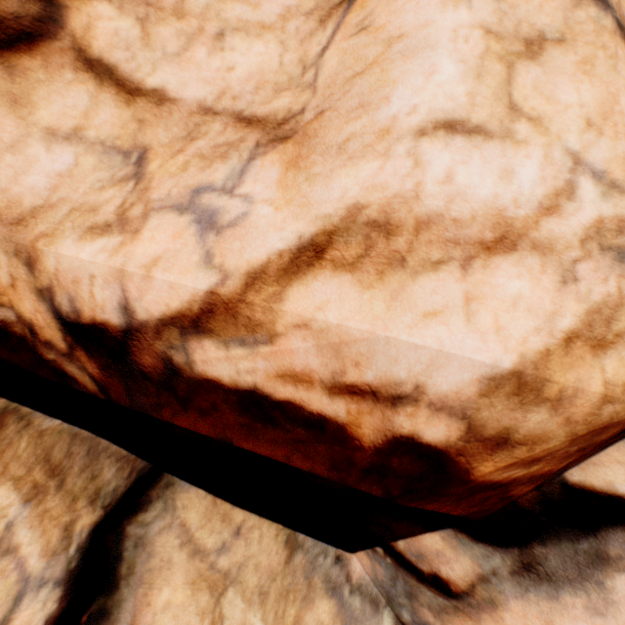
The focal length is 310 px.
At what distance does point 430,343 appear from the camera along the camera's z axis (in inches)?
72.6

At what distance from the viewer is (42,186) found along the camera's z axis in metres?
2.68

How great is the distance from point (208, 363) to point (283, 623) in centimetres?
352

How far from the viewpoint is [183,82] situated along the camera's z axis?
112 inches

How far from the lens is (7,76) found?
261 cm

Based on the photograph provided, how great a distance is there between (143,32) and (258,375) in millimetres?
3228

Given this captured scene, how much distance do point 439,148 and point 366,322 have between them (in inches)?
52.3

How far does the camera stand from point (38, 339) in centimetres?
281

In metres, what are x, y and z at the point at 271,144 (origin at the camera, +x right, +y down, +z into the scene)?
(-0.34, -1.43, 2.66)

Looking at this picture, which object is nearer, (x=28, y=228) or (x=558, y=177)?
(x=558, y=177)

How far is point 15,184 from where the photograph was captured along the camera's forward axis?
8.69ft

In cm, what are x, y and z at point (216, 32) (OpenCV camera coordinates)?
(-89, -260, 290)

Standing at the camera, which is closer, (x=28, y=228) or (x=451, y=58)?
(x=451, y=58)

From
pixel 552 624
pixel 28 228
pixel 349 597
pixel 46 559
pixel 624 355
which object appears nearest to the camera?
pixel 624 355

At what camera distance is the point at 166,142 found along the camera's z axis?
9.27 feet

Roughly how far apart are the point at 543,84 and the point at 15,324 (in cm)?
485

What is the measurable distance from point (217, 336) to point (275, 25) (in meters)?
3.07

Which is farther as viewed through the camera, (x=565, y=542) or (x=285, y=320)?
(x=565, y=542)

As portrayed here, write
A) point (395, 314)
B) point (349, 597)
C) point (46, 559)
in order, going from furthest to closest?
point (349, 597) > point (46, 559) > point (395, 314)

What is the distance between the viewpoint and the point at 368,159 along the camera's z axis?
2.30 meters

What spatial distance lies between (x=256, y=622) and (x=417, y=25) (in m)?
6.13

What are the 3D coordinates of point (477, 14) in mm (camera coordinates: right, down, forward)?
(1290, -2338, 2449)

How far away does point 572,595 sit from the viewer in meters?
2.77
